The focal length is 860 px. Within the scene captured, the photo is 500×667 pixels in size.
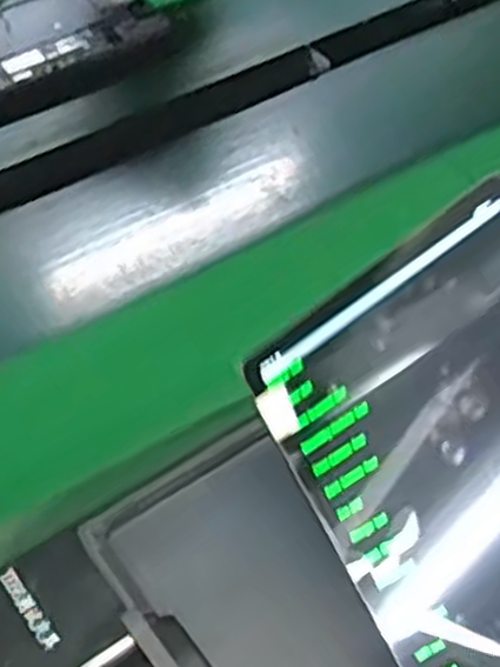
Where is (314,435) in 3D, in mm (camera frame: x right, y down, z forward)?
(34, 53, 439)

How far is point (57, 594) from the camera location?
0.487 meters

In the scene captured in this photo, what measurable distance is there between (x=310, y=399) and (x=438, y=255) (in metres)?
0.096

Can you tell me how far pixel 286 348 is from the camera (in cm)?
45.7

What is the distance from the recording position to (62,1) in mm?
997

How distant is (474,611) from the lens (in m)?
0.381

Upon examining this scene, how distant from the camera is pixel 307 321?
46.0cm

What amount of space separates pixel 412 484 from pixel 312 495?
0.054 m

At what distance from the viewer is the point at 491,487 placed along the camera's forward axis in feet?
1.288

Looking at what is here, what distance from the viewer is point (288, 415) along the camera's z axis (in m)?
0.449

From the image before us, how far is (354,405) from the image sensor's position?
43.5 cm

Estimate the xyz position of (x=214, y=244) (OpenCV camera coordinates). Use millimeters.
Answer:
(-27, -69, 736)

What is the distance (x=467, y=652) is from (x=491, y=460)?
91 millimetres

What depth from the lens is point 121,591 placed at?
1.562 ft

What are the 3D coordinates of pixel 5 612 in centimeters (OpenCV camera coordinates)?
(-14.1, 16.1, 48.7)
